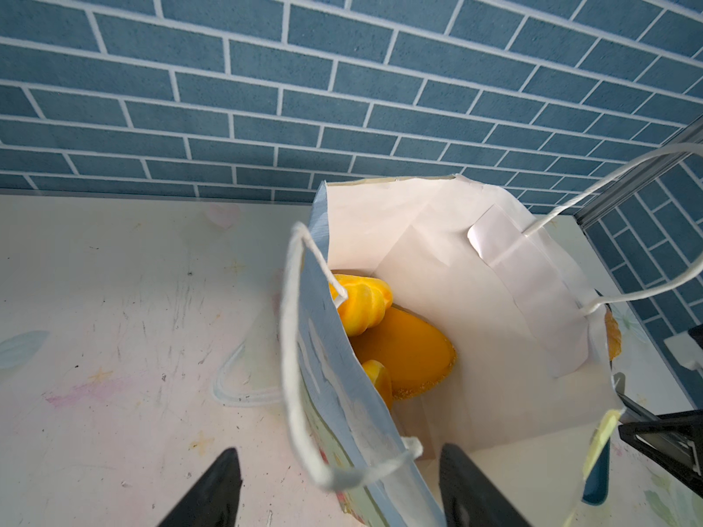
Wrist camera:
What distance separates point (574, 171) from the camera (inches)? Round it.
26 inches
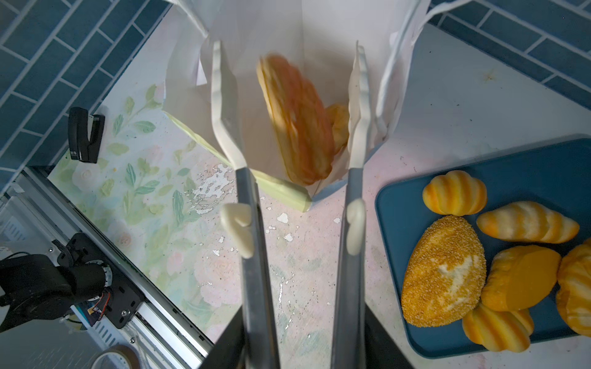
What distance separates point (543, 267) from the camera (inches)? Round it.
12 inches
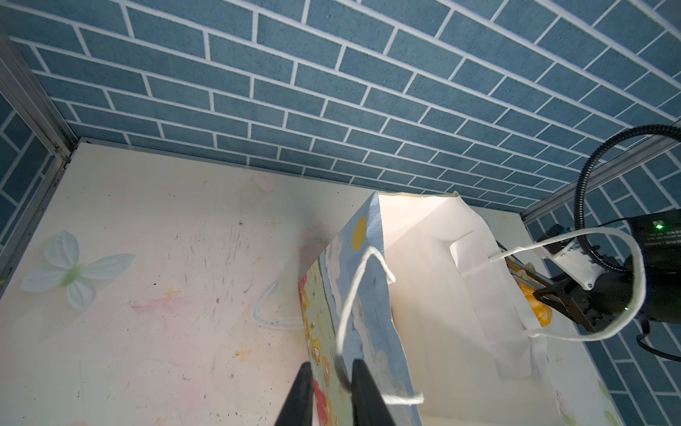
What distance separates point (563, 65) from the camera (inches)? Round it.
16 inches
